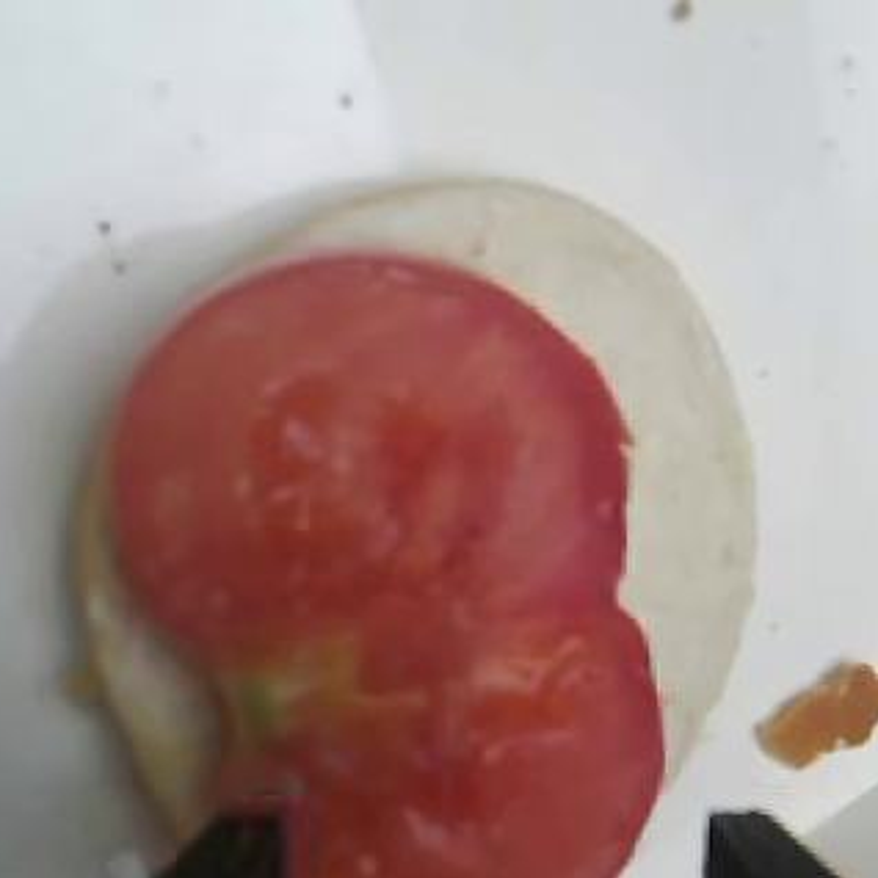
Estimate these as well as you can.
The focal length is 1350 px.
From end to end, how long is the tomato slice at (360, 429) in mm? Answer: 54 mm
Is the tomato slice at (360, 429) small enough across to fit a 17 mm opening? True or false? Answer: false
